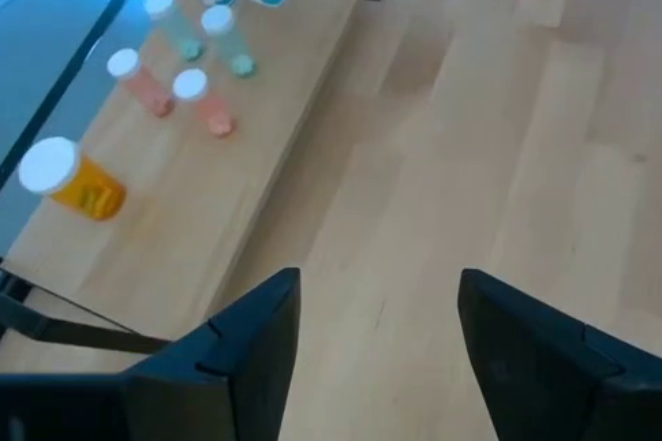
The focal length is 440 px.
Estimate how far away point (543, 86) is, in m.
0.398
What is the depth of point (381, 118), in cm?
41.5
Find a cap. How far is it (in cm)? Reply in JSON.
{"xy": [52, 159], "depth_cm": 32.2}
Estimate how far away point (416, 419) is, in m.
0.316
